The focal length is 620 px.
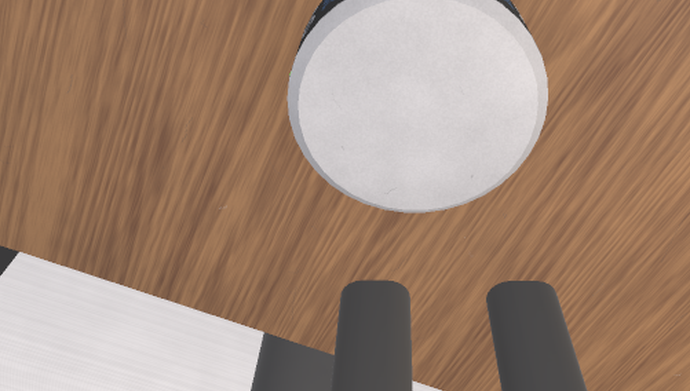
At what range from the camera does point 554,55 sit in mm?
220

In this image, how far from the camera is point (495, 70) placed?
0.188 m

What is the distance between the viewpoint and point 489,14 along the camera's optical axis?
17.8 cm

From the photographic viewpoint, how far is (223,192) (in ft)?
0.866

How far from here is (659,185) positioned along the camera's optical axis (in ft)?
0.816

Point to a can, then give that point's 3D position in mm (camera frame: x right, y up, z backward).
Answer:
(416, 86), at (23, 35, -192)

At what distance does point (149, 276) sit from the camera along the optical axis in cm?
29.4
